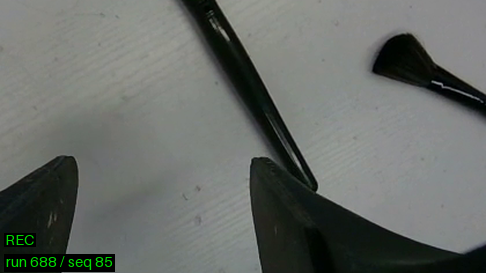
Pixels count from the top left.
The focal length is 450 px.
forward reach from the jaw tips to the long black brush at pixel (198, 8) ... 4.0 in
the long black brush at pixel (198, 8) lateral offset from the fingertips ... right 0.6 in
